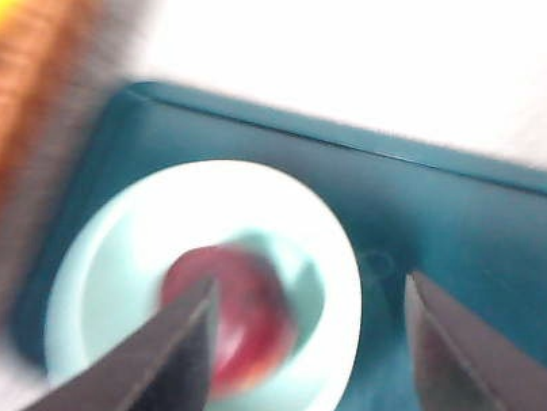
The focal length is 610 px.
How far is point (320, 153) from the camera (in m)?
0.32
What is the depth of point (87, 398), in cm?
7.9
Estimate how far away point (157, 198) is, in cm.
26.6
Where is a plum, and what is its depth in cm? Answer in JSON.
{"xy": [257, 334], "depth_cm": 24.0}
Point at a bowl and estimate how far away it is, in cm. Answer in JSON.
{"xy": [218, 201], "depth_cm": 27.4}
